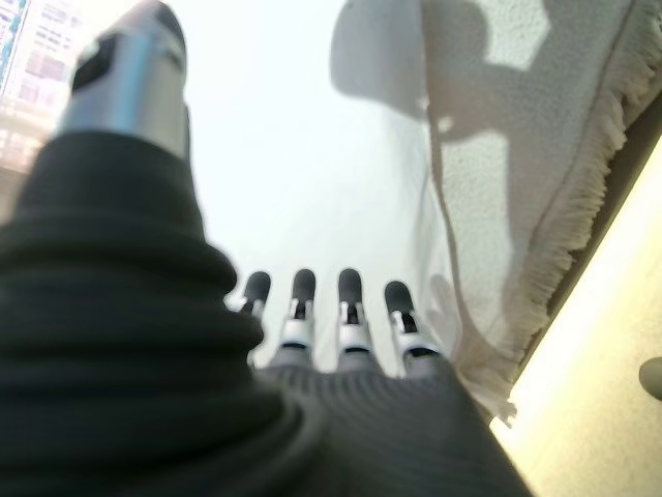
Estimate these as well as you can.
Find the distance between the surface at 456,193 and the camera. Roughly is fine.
roughly 33 centimeters
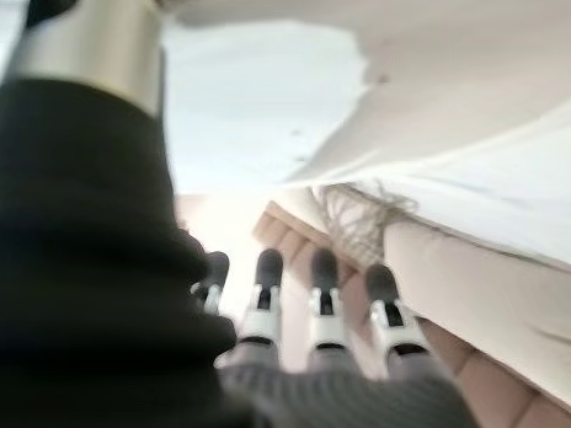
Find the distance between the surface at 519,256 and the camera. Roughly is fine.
roughly 94 centimeters
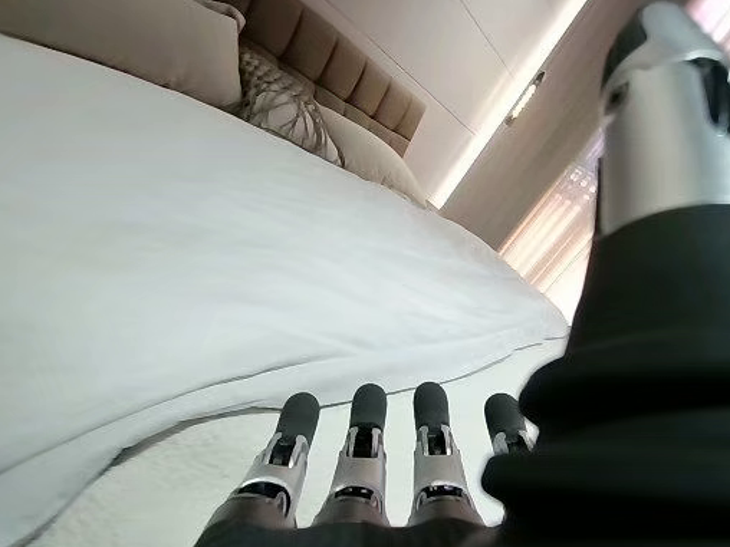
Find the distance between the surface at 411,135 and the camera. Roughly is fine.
roughly 241 centimeters
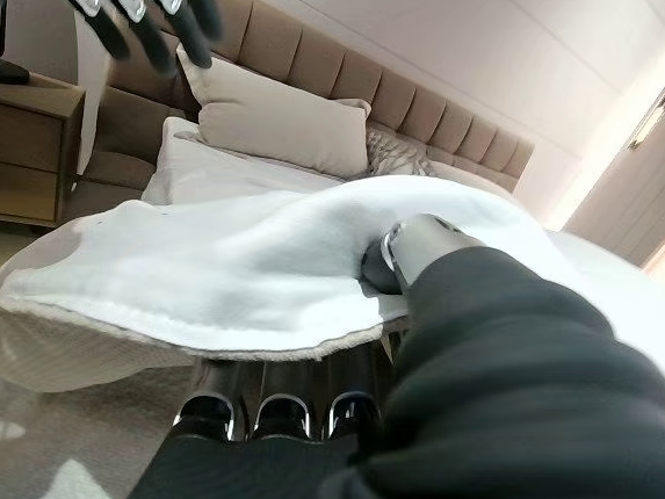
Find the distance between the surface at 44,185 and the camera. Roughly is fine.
roughly 94 centimeters
